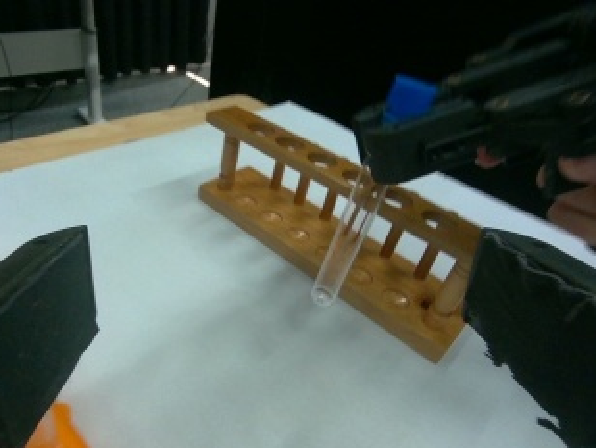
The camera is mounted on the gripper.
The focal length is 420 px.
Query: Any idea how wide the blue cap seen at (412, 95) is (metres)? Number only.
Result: 0.016
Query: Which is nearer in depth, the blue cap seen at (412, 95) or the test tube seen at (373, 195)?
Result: blue cap
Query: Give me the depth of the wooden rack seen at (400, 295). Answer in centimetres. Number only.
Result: 30.4
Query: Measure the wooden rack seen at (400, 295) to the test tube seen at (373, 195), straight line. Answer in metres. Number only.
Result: 0.138
